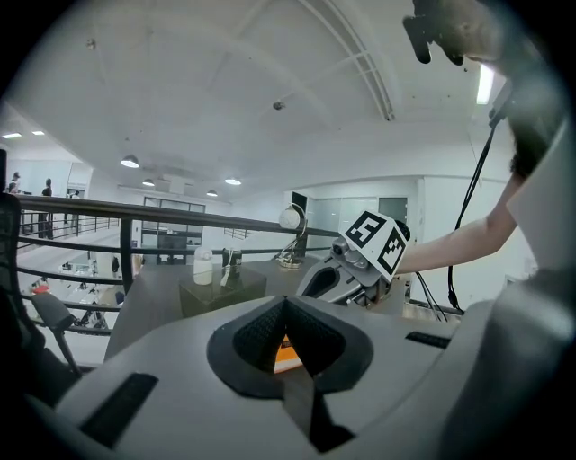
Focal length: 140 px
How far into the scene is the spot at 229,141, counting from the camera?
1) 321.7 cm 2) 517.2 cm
1)
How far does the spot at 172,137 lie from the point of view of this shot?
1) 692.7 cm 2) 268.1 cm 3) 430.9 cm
2)
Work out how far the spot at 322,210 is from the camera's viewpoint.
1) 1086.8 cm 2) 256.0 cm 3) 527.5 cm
3)
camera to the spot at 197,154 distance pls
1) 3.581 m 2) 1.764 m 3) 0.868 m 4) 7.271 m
1)
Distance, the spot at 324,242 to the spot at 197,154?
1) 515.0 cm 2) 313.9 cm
1)
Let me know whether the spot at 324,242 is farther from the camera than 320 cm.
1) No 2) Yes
2)
